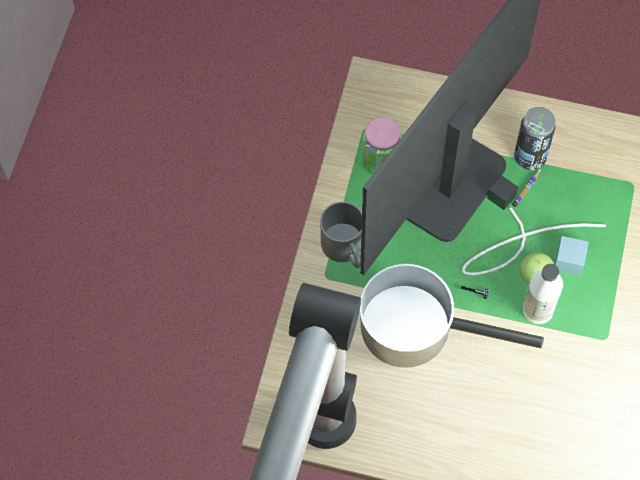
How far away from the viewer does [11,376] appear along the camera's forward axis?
3.54 metres

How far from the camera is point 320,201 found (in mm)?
2816

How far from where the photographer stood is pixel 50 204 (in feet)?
12.27

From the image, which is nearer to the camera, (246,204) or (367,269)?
(367,269)

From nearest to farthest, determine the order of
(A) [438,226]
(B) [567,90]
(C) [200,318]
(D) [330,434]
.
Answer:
1. (D) [330,434]
2. (A) [438,226]
3. (C) [200,318]
4. (B) [567,90]

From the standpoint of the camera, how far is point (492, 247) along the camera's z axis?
2.76 m

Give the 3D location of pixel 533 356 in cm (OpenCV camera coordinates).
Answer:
(39.5, 21.5, 267.7)

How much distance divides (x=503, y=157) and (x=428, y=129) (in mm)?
422

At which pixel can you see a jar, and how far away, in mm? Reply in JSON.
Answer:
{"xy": [379, 141], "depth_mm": 2732}

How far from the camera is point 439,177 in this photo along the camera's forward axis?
9.260 feet

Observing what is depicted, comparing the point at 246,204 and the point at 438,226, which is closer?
the point at 438,226

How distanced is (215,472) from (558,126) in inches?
47.23

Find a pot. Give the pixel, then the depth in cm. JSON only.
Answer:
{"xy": [417, 317], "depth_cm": 270.8}

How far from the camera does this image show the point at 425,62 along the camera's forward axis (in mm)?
3901

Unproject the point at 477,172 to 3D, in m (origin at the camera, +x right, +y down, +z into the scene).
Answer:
(0.307, -0.132, 2.826)

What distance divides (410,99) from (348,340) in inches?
34.24

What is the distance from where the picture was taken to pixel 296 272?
2.75 meters

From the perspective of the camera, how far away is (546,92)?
12.655 feet

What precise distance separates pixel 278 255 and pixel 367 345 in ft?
3.37
